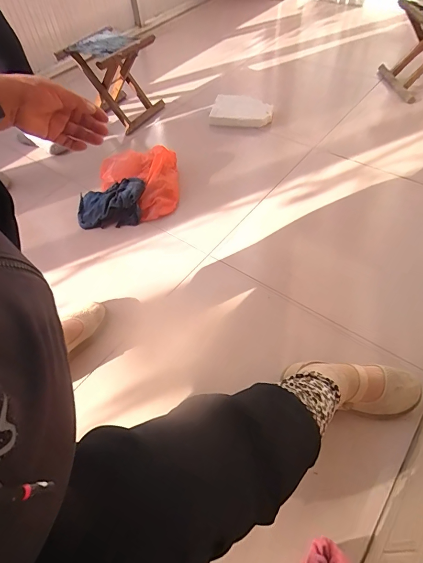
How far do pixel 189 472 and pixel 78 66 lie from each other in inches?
57.92

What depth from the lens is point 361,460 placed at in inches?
26.66

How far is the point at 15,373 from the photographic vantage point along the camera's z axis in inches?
7.73

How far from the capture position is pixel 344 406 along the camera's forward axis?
67.3 cm

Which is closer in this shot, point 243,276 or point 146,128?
point 243,276

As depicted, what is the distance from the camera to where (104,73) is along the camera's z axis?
4.403ft

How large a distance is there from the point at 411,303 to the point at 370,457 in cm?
66.1

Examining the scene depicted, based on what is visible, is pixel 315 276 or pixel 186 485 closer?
pixel 186 485

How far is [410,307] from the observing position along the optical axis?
1.179 m

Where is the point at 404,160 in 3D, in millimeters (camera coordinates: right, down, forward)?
(658, -412, 1230)

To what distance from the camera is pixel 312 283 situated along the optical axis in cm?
134.5

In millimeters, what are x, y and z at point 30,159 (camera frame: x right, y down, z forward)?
(-711, -481, 1419)

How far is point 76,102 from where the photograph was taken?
0.536 meters

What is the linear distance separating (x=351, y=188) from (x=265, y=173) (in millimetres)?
352

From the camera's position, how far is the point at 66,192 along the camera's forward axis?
1419 millimetres

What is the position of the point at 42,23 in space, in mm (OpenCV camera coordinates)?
(-825, -1259, 1757)

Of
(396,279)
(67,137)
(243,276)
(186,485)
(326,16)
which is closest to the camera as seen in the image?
(186,485)

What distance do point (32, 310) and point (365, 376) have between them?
1.989 feet

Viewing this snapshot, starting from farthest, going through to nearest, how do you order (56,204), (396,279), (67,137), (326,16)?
(326,16)
(56,204)
(396,279)
(67,137)

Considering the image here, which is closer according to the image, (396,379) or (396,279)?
(396,379)

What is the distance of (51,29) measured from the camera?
1793mm

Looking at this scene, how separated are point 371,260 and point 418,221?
0.185 metres

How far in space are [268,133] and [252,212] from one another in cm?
52.9
